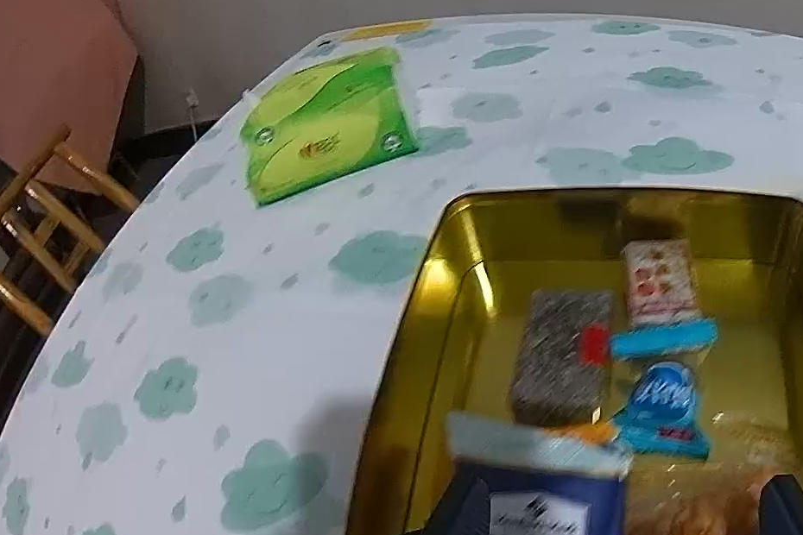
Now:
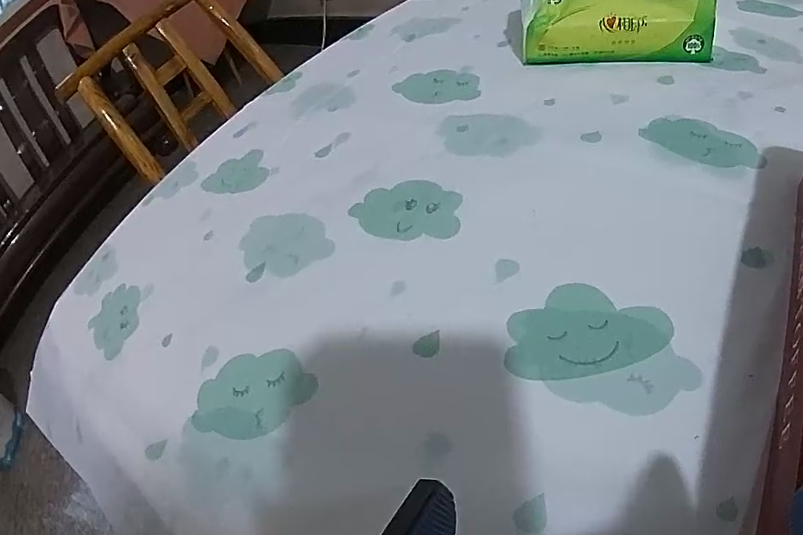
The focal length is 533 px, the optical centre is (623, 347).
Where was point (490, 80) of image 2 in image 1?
[231, 234]
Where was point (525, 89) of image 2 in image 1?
[253, 237]
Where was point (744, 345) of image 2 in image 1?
hidden
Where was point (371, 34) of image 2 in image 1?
[161, 194]
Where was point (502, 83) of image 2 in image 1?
[239, 234]
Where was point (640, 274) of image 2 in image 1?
[307, 421]
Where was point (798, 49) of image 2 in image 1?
[519, 99]
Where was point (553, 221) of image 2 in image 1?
[253, 381]
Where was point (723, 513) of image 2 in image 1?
out of view
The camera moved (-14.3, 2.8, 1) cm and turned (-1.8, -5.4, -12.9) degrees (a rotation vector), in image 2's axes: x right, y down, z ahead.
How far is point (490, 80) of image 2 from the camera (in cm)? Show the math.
In image 1: (231, 234)
Lens distortion: too large to triangulate
Depth ≈ 32.0 cm
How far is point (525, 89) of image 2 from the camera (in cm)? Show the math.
In image 1: (253, 237)
Lens distortion: too large to triangulate
Depth ≈ 31.4 cm
